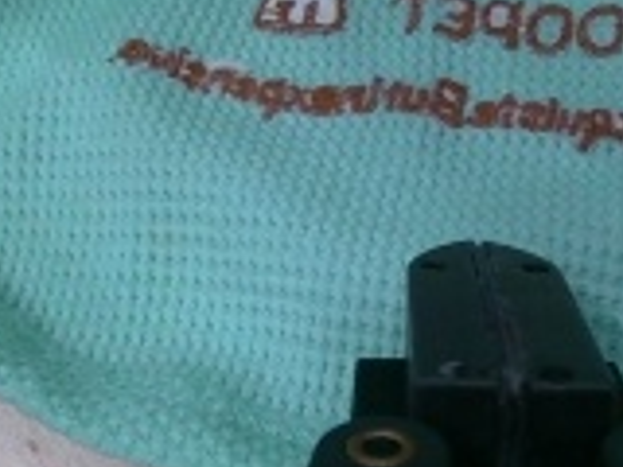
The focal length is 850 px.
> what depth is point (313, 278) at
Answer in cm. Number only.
9.7
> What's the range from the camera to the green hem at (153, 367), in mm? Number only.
100
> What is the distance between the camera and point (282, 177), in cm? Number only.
10.4
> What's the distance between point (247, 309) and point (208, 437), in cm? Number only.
1.5
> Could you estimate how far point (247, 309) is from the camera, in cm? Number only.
9.8
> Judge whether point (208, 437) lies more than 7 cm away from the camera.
Yep.
